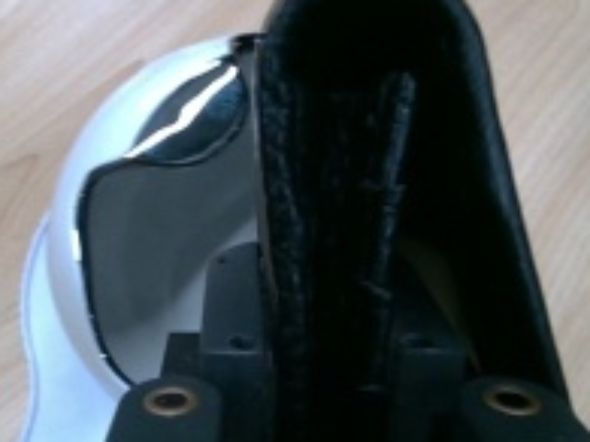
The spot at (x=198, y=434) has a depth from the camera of 2.6 inches.
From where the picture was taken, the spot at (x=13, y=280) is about 10.8 inches away.
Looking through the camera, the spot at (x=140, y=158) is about 6.8 inches away.
